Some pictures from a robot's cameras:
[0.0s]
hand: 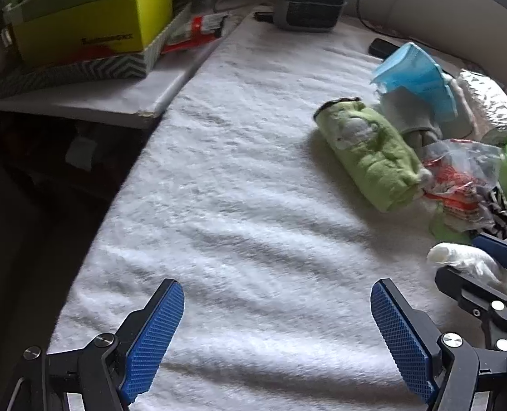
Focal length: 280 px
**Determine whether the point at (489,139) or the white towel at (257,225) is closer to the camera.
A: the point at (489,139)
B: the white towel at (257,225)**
B

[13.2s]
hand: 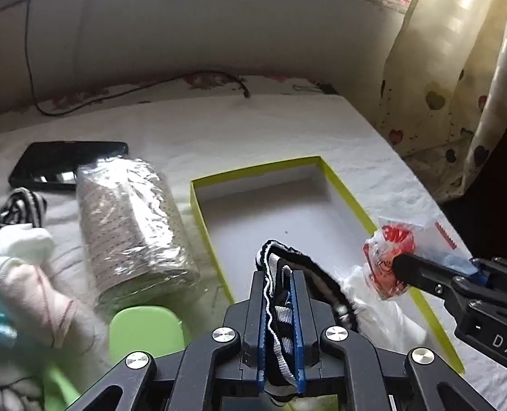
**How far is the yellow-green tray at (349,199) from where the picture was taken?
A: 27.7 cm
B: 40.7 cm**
A

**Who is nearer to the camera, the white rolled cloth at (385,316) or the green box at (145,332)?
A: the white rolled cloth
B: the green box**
B

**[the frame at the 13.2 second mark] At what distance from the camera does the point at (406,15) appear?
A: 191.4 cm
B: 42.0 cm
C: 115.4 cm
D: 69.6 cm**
B

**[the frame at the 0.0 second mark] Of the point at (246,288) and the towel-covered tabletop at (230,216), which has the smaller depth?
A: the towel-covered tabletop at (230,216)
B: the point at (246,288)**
B

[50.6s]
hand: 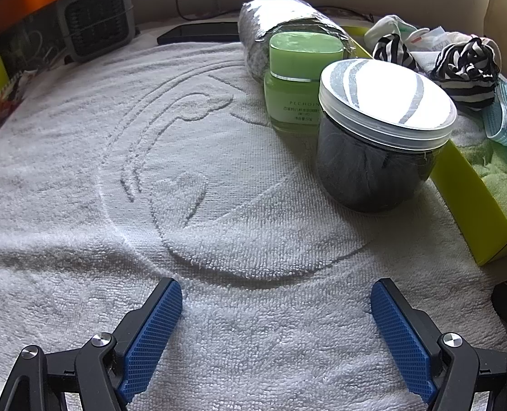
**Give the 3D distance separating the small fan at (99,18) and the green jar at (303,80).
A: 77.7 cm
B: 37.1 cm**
B

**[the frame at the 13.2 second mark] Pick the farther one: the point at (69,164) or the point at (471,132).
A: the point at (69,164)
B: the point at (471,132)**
B

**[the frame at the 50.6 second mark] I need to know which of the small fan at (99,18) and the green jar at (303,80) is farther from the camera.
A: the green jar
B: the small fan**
B

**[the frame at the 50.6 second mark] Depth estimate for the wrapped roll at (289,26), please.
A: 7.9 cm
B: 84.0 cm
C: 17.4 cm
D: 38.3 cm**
C

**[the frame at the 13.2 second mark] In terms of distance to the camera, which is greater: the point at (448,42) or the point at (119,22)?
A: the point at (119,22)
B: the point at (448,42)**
B

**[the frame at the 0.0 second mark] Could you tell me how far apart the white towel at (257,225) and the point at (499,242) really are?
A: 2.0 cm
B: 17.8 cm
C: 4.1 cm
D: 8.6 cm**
B

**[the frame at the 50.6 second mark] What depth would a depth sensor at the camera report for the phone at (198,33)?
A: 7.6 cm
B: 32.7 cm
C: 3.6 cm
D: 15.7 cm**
B

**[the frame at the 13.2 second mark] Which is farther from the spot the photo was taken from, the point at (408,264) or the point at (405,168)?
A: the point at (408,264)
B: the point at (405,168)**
B

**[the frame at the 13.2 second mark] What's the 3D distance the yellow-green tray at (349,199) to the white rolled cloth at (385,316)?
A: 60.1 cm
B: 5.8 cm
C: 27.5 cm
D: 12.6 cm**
D

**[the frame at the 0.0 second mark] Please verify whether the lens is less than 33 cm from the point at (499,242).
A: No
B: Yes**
B

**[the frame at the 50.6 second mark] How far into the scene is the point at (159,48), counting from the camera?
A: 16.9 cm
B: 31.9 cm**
B

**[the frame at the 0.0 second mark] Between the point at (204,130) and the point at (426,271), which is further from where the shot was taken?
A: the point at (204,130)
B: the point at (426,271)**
A

